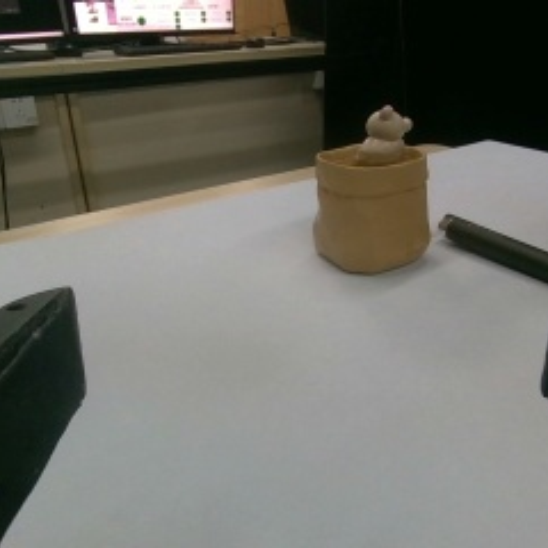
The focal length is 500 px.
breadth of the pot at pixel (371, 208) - 0.07m
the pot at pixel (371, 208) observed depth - 0.32m
